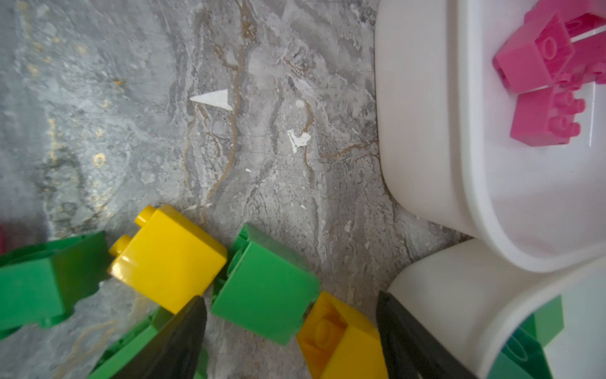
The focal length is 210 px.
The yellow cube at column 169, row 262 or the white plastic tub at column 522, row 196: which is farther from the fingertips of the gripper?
white plastic tub
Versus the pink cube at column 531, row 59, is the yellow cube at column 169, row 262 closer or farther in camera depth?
closer
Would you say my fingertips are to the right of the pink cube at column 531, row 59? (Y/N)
N
